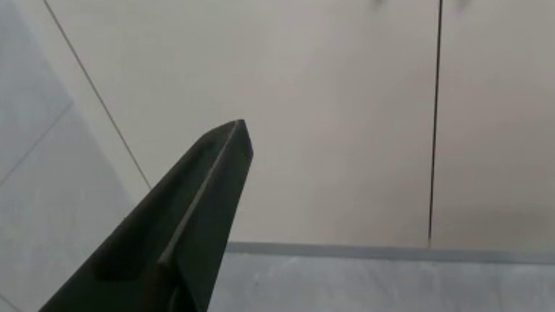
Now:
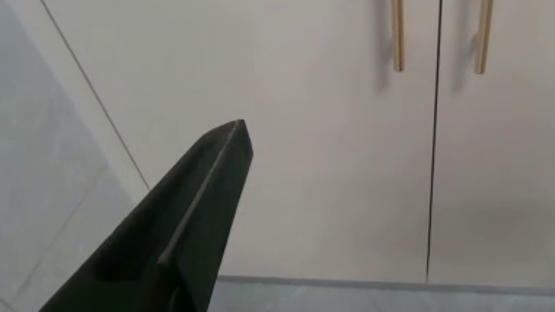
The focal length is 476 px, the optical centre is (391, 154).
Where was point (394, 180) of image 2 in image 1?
[392, 132]
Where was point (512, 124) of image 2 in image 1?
[522, 63]
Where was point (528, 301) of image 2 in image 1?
[538, 271]
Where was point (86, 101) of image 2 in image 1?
[53, 42]
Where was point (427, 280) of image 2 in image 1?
[429, 245]
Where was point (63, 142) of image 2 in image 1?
[26, 86]
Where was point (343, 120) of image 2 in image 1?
[335, 59]
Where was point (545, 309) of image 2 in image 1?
out of view
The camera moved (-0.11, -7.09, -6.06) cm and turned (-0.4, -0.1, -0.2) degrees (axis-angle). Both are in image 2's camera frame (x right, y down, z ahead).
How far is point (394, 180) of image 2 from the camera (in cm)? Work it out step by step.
Same point in image 1: (392, 132)
Lens distortion: small
Corrected for the turn = (392, 132) rotated by (0.4, 0.1, 0.2) degrees = (393, 129)
Parallax in y = 129 - 180 = -51 px
Pixels from centre = 129 - 154 = -25 px
Depth = (focal length · move down - pixels from centre · move ahead) / parallax = (476 · (-7.09) - (-25) · (-6.06)) / (-51) = (-3374.84 - 151.5) / (-51) = -3526.34 / (-51) = 69.1 cm
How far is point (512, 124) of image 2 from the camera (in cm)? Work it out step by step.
Same point in image 1: (522, 63)
Lens distortion: small
Corrected for the turn = (522, 63) rotated by (0.4, 0.1, 0.2) degrees = (523, 60)
Parallax in y = 60 - 124 = -64 px
Pixels from centre = 60 - 154 = -94 px
Depth = (focal length · move down - pixels from centre · move ahead) / parallax = (476 · (-7.09) - (-94) · (-6.06)) / (-64) = (-3374.84 - 569.64) / (-64) = -3944.48 / (-64) = 61.6 cm
